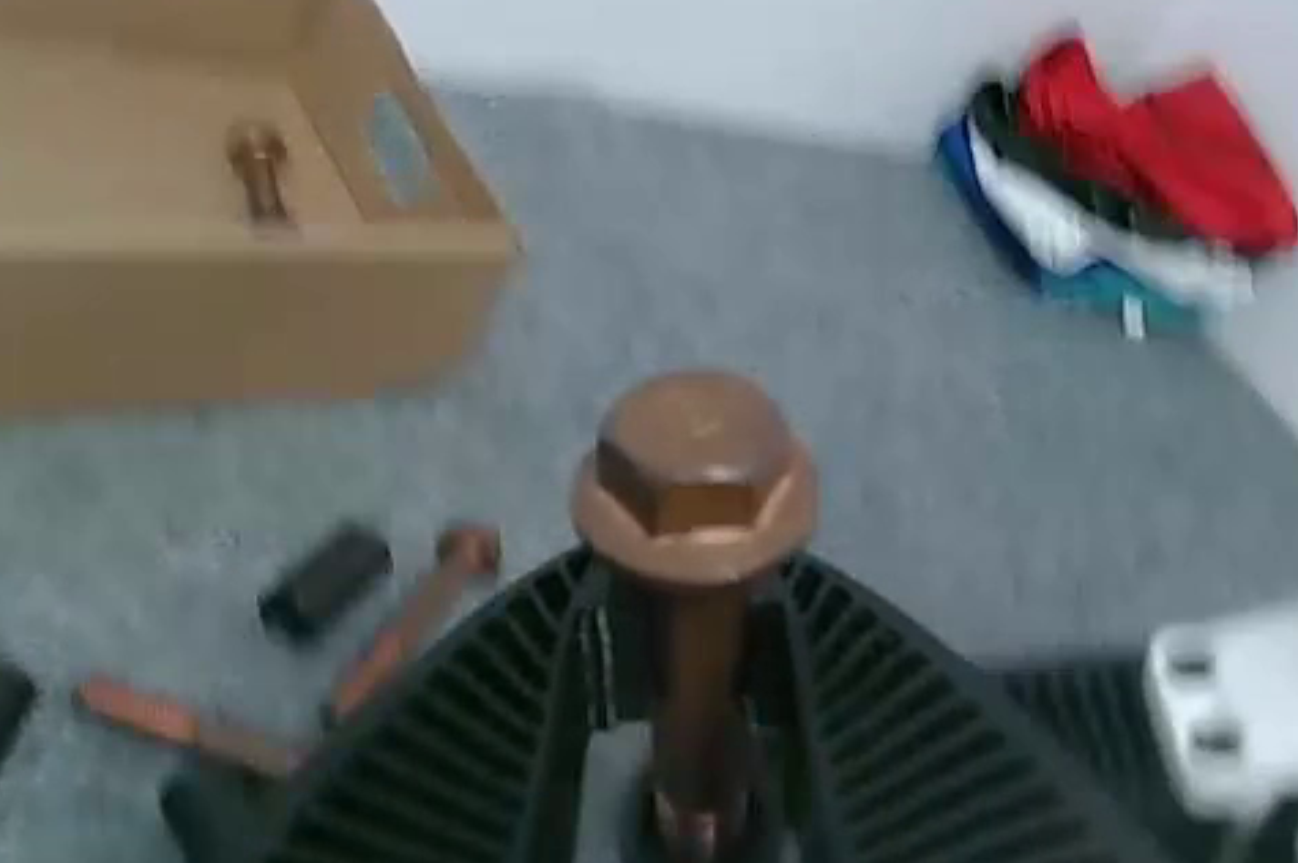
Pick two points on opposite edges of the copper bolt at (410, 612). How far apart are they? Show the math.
True size ≈ 6.5 cm
Opposite edges: (333, 690), (494, 530)
Size in pixels = √((494 - 333)² + (690 - 530)²) = 227 px
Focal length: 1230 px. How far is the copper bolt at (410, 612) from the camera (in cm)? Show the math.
Depth = focal length · true size / size in pixels = 1230 · 6.5 / 227 = 35.2 cm
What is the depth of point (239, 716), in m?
0.305
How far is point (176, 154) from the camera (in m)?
0.439
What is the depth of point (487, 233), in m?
0.382
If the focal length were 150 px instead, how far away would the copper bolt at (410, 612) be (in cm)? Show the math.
Depth = focal length · true size / size in pixels = 150 · 6.5 / 227 = 4.3 cm
